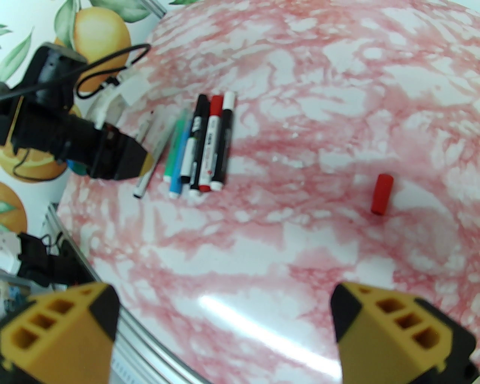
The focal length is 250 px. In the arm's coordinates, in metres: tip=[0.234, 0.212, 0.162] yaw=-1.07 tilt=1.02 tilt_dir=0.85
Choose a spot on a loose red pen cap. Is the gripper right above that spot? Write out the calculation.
Loose red pen cap: pixel (382, 193)
Going straight down, the gripper lands at: (310, 293)
Offset right in the picture ≈ 0.085 m
Offset up in the picture ≈ 0.081 m
Picture right, in the arm's axes = (cos(yaw), sin(yaw)) = (cos(-1.07), sin(-1.07)) = (0.480, -0.877)
Picture up, in the arm's axes = (-sin(yaw), cos(yaw)) = (0.877, 0.480)
Move = offset right × picture right + offset up × picture up = 0.085 × (0.480, -0.877) + 0.081 × (0.877, 0.480) = (0.112, -0.036) m
Target = tip + move = (0.234, 0.212) + (0.112, -0.036) = (0.346, 0.176) m
Distance to move = √(0.112² + (-0.036)²) = 0.118 m
Lined up (within 0.02 m)? 0.118 ≥ 0.02, so no
